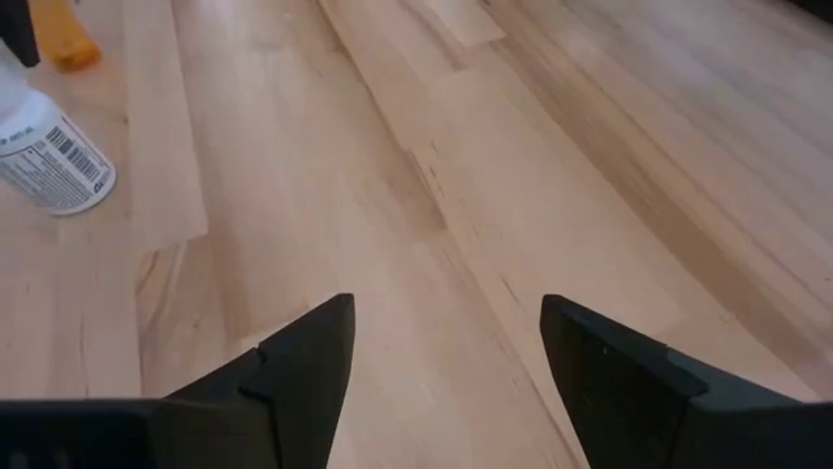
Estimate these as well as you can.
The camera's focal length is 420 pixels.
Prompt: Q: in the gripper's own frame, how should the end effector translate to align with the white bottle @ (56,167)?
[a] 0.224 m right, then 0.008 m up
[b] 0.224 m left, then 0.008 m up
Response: b

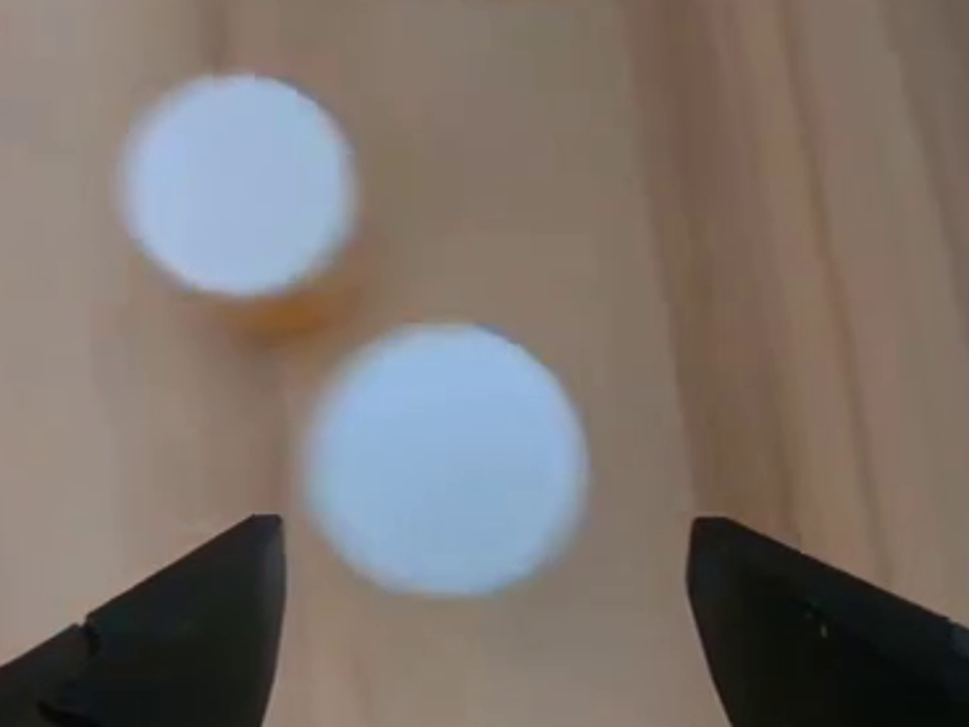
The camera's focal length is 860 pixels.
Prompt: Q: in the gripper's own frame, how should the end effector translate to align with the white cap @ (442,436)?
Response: 0.007 m left, then 0.003 m up

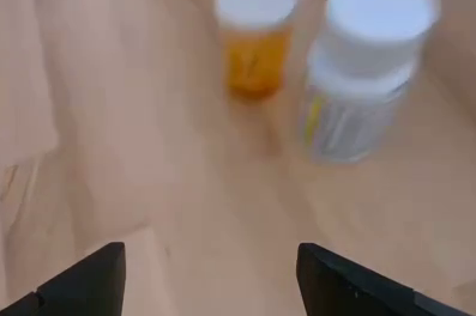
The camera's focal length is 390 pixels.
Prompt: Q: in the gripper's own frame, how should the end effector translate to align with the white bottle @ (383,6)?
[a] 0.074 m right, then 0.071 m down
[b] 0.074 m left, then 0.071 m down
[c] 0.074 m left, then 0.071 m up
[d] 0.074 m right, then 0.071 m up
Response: d

